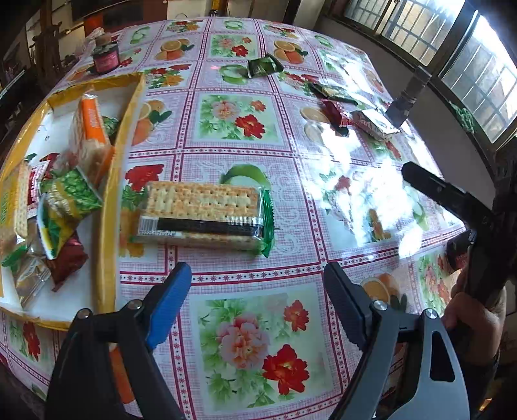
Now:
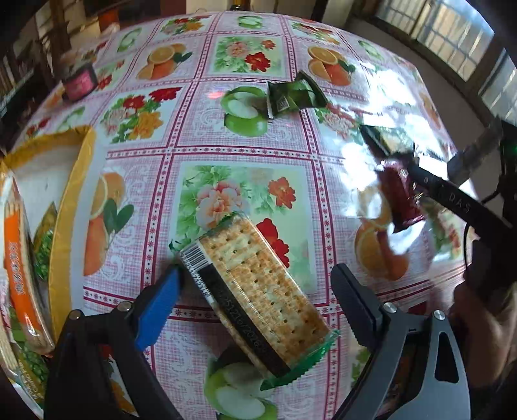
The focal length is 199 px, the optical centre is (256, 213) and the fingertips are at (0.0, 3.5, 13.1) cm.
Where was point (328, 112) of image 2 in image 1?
[285, 77]
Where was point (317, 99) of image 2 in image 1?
[278, 67]
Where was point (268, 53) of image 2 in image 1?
[247, 45]
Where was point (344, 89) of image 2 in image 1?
[298, 65]
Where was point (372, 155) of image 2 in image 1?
[316, 97]
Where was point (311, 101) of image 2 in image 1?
[274, 68]
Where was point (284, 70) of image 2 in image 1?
[257, 55]
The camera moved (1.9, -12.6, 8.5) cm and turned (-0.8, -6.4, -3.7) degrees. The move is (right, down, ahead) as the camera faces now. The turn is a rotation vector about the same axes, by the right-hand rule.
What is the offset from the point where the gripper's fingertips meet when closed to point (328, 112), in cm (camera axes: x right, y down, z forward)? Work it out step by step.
In image 1: (285, 77)
Lens distortion: too large to triangulate
Depth: about 19.2 cm
Right of the camera: about 8.0 cm
Down from the camera: about -11.2 cm
From the fingertips = (right, down, depth) - fingertips = (8.0, -11.2, 19.2) - (0.0, 3.5, 13.1) = (8.0, -14.7, 6.1) cm
If I closed now, would that point be between the fingertips? no
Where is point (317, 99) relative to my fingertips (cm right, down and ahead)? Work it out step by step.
In image 1: (278, 67)
Lens distortion: too large to triangulate
Depth: about 16.4 cm
Right of the camera: about 6.0 cm
Down from the camera: about -11.1 cm
From the fingertips = (right, down, depth) - fingertips = (6.0, -11.1, 16.4) - (0.0, 3.5, 13.1) = (6.0, -14.6, 3.3) cm
If I closed now, would that point be between the fingertips? no
